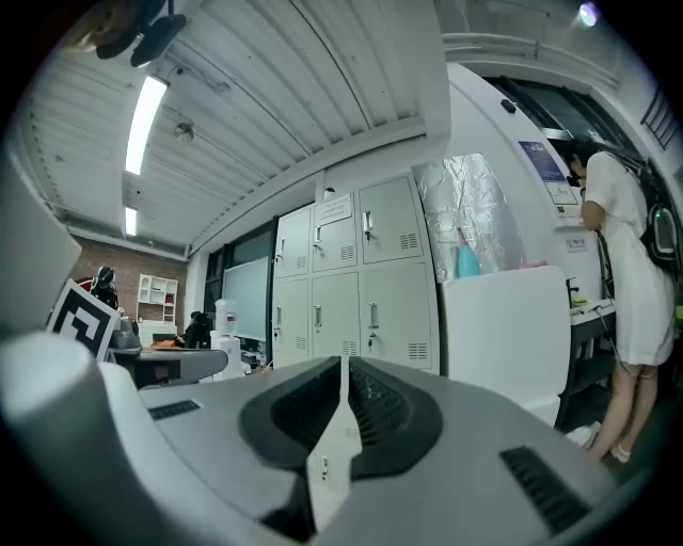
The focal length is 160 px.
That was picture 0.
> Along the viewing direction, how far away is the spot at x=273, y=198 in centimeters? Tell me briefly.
191.1 centimeters or so.
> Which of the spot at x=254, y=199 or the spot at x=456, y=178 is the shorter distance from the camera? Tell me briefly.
The spot at x=456, y=178, by the look of it.
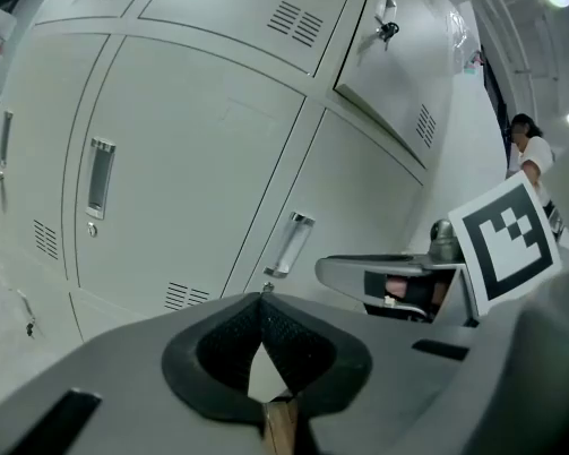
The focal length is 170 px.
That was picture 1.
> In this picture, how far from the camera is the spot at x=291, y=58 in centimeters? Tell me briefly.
Close to 15.7 centimeters.
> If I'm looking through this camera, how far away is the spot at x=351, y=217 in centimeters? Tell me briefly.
Its depth is about 26.6 centimeters.
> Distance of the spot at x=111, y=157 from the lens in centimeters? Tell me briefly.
13.9 centimeters or so.
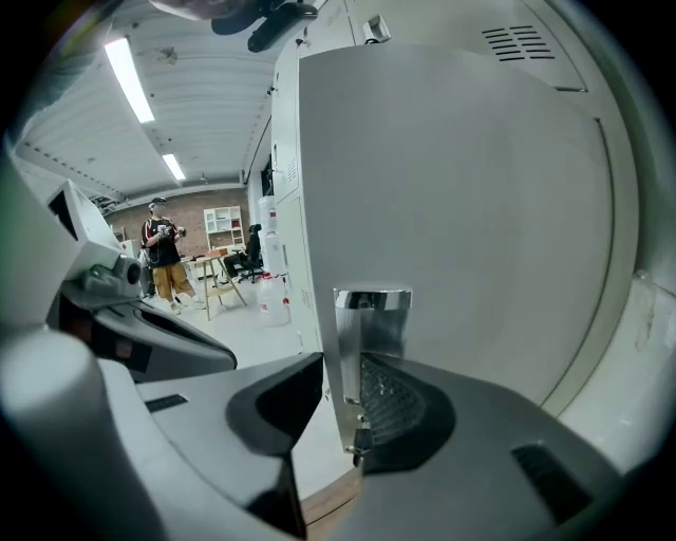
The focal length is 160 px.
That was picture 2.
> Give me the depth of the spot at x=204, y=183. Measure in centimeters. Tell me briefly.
Depth: 310.1 centimeters.
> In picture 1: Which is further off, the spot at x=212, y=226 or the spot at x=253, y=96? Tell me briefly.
The spot at x=212, y=226.
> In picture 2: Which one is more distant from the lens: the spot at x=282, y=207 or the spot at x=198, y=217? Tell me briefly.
That's the spot at x=198, y=217.
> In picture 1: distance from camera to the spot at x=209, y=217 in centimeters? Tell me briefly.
Depth: 20.5 centimeters.
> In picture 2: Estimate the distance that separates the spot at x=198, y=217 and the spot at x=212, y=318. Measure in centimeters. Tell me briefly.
Roughly 324.5 centimeters in a straight line.
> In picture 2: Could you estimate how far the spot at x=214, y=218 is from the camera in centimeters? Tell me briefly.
It's 347.2 centimeters away.
